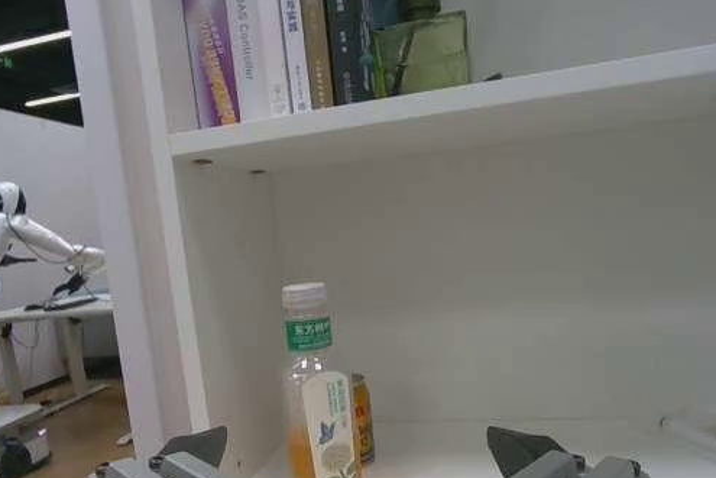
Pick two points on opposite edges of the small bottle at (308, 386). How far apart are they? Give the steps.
Real span ~ 5.8 cm
Opposite edges: (283, 390), (348, 382)
Span in the image = sqrt((348 - 283)**2 + (390 - 382)**2) = 65 px
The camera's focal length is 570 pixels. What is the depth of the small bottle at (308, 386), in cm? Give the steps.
Depth = focal length * real span / span in the image = 570 * 5.8 / 65 = 50.9 cm
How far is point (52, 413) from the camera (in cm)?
368.3
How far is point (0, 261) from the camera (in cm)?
294.9
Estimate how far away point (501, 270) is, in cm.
66.5
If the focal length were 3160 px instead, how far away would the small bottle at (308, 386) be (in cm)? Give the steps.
Depth = focal length * real span / span in the image = 3160 * 5.8 / 65 = 282.0 cm
